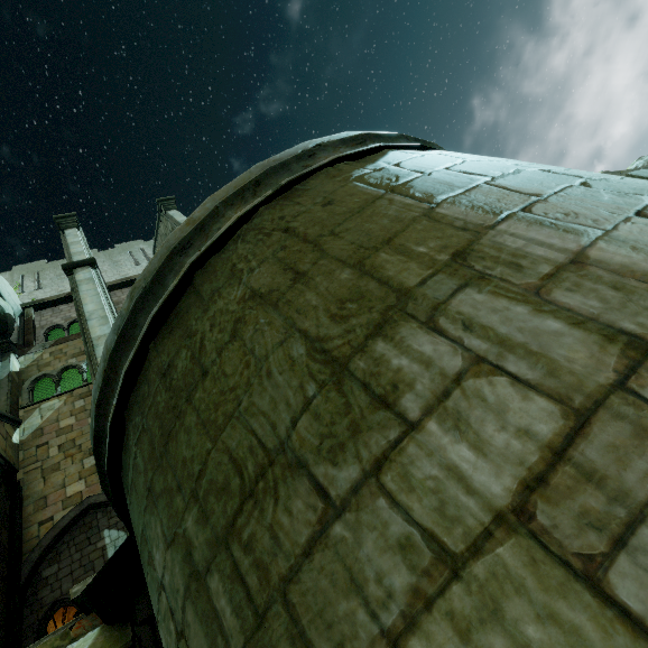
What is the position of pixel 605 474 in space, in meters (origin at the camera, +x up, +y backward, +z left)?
(-0.41, -0.99, -0.76)

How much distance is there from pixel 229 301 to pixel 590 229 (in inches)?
73.8

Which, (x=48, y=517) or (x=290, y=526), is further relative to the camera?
(x=48, y=517)

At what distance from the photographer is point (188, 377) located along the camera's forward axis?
2.17 metres

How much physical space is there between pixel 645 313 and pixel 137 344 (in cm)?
282

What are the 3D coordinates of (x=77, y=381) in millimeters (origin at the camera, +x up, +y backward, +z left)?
(-2954, -18010, 12677)

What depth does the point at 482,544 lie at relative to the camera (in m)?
1.03

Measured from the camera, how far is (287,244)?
89.5 inches

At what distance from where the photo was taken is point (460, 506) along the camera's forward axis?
43.3 inches

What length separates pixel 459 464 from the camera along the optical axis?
116 cm

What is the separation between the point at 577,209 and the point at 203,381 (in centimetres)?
213

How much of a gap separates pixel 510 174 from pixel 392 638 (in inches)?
93.3

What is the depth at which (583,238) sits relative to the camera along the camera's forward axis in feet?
5.05

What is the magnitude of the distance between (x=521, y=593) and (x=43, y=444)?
15.3 m

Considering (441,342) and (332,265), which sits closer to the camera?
(441,342)

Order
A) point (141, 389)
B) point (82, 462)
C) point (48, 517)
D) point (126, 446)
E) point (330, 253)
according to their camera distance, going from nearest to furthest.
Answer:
point (330, 253)
point (141, 389)
point (126, 446)
point (48, 517)
point (82, 462)

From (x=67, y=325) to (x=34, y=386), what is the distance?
17.5 ft

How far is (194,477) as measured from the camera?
1879 mm

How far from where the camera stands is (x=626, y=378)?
110 centimetres

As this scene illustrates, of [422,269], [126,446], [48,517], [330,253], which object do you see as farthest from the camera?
[48,517]

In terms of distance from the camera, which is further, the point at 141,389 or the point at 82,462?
the point at 82,462

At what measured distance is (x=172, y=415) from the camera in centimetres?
218

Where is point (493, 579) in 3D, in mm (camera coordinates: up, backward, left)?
(-684, -975, -454)
